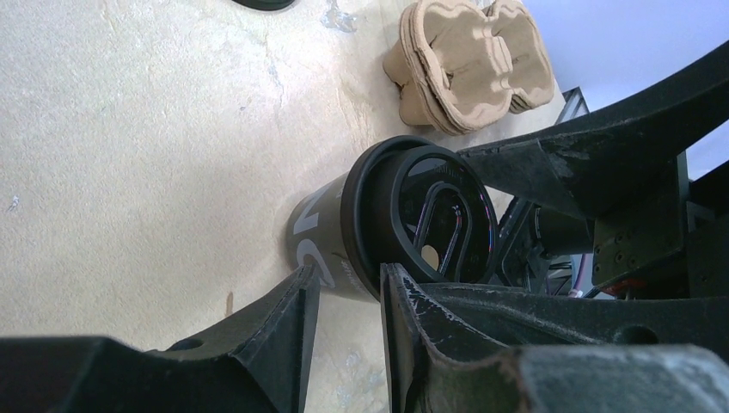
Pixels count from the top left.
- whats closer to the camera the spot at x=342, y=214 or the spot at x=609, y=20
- the spot at x=342, y=214
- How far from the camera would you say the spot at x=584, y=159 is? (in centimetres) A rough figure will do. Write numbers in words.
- sixteen centimetres
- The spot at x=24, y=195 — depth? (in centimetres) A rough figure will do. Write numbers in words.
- sixteen centimetres
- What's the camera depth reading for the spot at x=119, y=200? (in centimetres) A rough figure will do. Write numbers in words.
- eighteen centimetres
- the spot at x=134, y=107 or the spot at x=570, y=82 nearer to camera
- the spot at x=134, y=107
